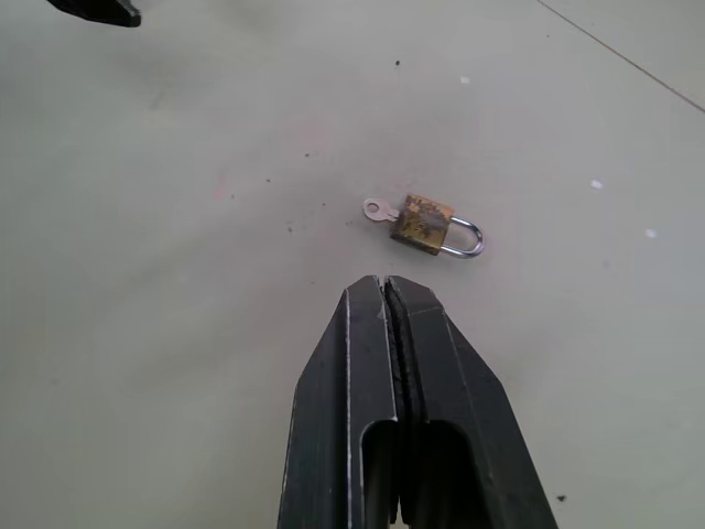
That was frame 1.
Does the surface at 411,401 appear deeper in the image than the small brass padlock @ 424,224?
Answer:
No.
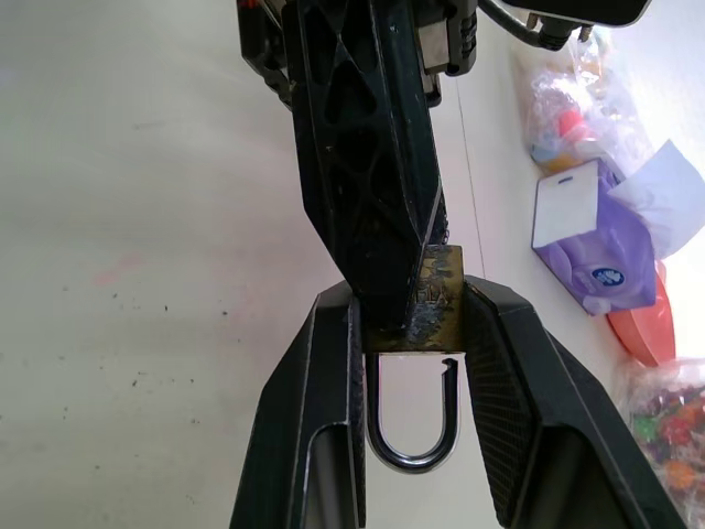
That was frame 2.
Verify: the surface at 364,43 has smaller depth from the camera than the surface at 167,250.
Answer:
Yes.
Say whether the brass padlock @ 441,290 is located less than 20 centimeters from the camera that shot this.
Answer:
Yes.
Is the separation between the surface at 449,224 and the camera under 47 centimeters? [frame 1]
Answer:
Yes.
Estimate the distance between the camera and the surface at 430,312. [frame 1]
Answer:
7.5 centimeters.
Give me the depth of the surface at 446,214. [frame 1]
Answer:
19.9 centimeters.
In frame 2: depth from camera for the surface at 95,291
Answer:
14.1 centimeters.
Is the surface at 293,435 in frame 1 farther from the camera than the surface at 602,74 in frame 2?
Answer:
No.
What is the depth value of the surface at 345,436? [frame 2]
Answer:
5.9 centimeters.
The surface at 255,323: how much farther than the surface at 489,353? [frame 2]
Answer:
10.2 centimeters.
